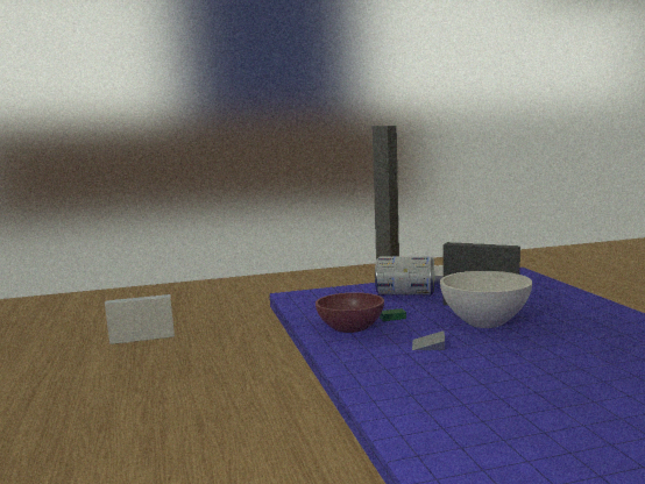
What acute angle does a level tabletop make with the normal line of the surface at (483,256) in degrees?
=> 0 degrees
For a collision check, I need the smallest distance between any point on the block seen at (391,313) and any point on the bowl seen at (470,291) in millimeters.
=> 73 mm
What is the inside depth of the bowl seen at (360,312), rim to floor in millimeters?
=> 43 mm
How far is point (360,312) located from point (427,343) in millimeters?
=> 122 mm
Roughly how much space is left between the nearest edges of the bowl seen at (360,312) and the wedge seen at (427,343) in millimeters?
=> 75 mm
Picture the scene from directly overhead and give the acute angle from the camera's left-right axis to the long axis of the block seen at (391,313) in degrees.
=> 11 degrees
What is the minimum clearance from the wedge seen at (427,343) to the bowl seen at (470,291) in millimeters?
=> 52 mm
